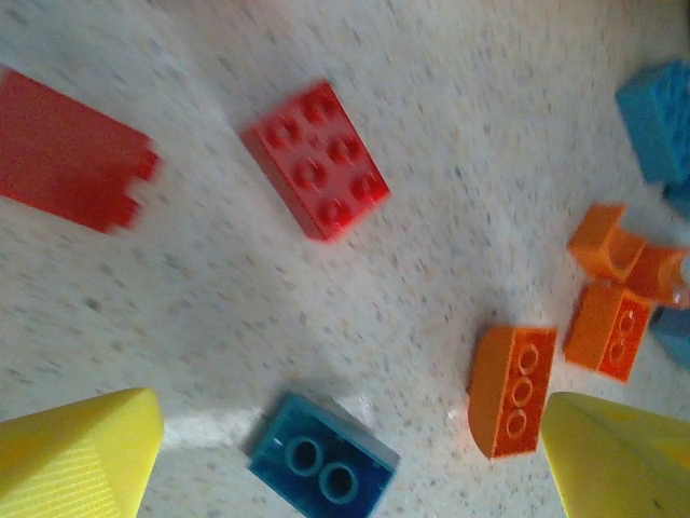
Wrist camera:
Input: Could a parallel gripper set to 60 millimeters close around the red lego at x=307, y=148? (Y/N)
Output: Y
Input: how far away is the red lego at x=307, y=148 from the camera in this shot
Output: 14.1 centimeters
